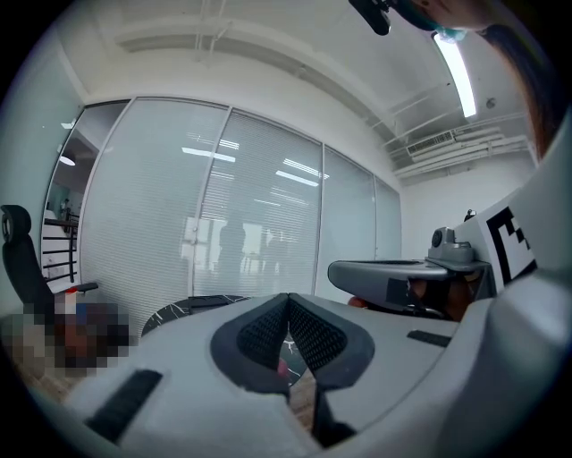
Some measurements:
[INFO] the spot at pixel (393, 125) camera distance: 1684 millimetres
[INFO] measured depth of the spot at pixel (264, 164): 1113 millimetres
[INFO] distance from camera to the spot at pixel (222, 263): 921 millimetres
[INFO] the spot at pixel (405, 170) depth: 2095 millimetres
